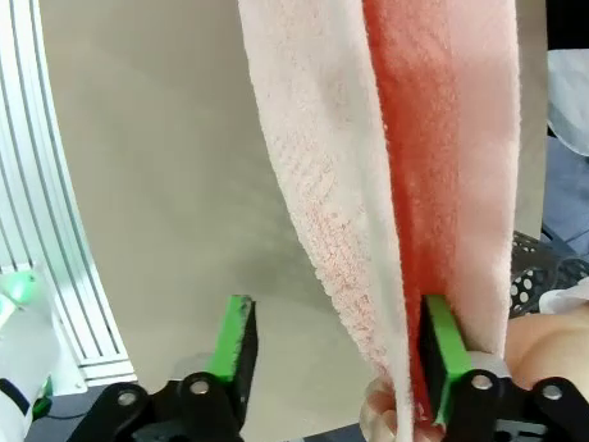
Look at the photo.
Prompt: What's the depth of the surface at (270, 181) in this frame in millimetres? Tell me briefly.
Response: About 506 millimeters from the camera.

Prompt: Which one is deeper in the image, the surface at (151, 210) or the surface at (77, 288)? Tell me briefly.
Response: The surface at (77, 288), I'd say.

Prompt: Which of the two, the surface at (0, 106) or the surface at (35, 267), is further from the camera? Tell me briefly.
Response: That would be the surface at (35, 267).

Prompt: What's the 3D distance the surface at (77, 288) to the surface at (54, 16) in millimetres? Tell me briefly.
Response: 410 millimeters

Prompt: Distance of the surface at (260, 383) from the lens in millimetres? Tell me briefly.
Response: Roughly 607 millimeters from the viewpoint.

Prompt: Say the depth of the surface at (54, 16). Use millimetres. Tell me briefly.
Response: The surface at (54, 16) sits about 397 millimeters away.

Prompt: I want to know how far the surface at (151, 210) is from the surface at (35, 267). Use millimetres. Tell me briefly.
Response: 283 millimeters or so.

